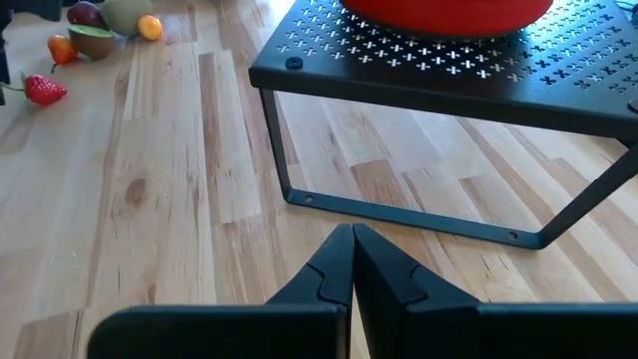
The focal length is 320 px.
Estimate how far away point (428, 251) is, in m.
0.252
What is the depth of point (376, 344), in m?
0.076
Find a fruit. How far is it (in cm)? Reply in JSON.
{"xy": [92, 39], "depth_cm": 40.9}
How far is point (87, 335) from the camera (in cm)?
21.7
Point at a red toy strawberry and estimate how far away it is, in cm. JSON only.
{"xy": [45, 91], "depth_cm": 36.4}
